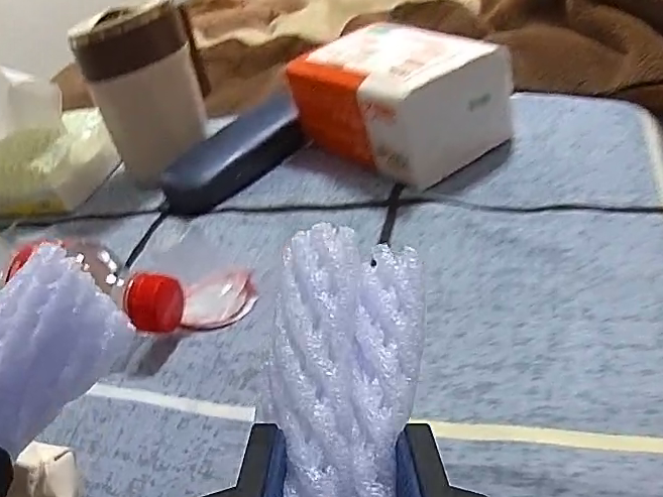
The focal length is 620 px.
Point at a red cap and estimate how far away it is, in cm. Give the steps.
Location: (152, 302)
Opposite edges: (150, 333), (157, 273)
Size in the image = √((157 − 150)² + (333 − 273)²) = 60 px
Physical size ≈ 2.9 cm
Distance from the camera = focal length × physical size / size in the image = 620 × 2.9 / 60 = 30.0 cm
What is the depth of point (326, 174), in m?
0.398
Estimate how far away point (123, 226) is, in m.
0.416
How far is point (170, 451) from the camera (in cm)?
25.2
